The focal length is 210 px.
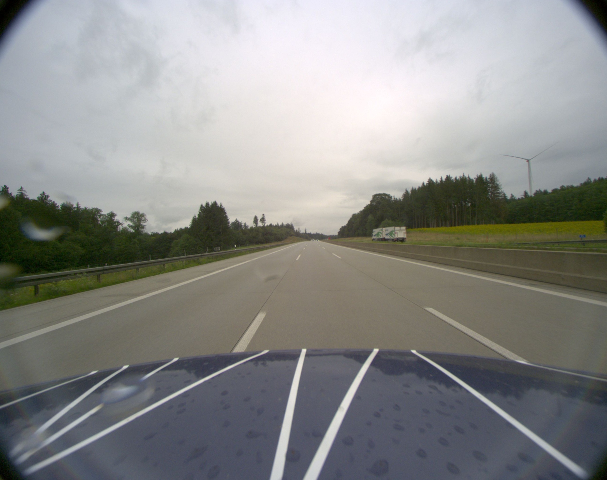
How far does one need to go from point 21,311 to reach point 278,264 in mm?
11036

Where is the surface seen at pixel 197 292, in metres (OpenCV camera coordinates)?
(-3.71, 1.73, 7.35)

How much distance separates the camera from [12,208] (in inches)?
2430

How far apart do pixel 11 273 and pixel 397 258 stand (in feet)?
350

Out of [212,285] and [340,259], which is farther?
[340,259]

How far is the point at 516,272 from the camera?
7643mm

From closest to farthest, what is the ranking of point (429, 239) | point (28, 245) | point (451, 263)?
point (451, 263) < point (429, 239) < point (28, 245)

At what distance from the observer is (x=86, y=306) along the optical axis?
6.11 m

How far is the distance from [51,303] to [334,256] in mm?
16647

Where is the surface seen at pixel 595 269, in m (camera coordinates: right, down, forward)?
(7.60, 0.71, 5.58)

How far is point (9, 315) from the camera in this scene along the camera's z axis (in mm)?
5538

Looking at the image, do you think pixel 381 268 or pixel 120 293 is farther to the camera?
pixel 381 268

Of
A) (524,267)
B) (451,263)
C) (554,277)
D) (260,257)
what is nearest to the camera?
(554,277)

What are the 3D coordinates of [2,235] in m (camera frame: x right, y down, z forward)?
(-84.41, -1.99, 59.53)

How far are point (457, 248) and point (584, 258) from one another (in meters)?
5.21

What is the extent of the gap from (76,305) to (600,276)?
1427 centimetres

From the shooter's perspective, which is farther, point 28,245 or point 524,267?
point 28,245

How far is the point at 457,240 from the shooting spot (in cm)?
4151

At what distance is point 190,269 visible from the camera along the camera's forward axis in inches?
546

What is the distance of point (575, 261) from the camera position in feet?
19.7

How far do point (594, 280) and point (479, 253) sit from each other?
12.7 feet

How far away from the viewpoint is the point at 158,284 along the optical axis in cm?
922

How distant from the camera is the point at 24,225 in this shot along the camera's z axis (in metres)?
63.0
